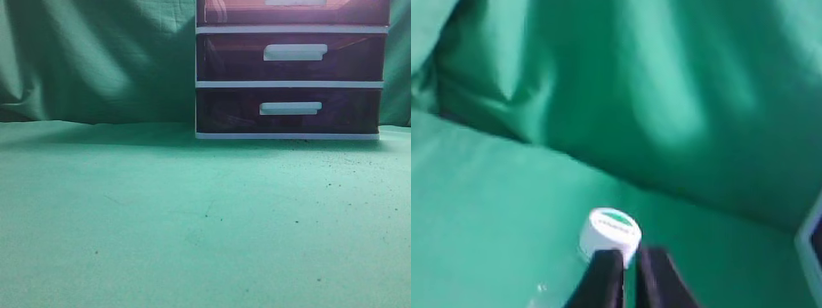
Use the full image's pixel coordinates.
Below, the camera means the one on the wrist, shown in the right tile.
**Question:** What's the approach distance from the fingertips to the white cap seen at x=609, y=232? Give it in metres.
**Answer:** 0.162 metres.

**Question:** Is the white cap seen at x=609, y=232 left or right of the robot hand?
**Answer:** Left.

